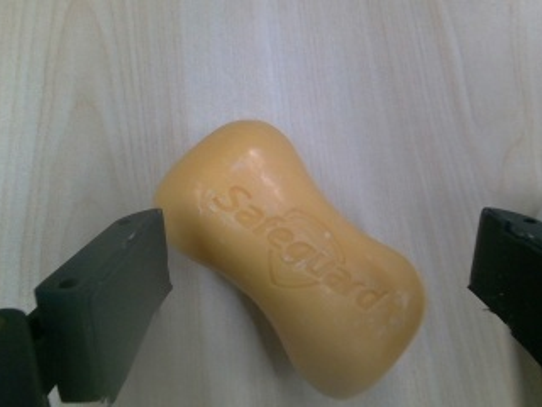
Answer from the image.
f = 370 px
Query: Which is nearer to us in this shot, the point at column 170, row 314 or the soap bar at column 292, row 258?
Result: soap bar at column 292, row 258
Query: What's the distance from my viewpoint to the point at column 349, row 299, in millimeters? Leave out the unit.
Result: 105
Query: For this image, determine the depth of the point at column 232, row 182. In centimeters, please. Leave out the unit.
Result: 10.7
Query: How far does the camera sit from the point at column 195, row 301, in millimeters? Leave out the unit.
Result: 130
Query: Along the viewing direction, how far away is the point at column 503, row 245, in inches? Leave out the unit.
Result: 3.2
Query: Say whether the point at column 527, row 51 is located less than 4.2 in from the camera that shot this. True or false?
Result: False
